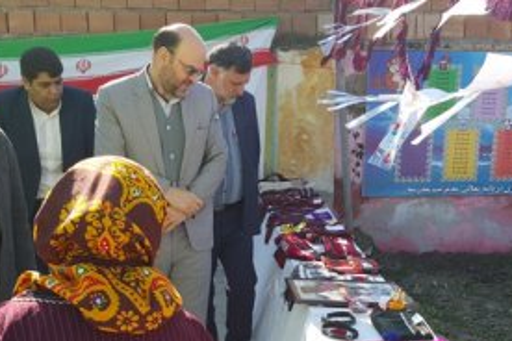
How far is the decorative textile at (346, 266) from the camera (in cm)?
418.8
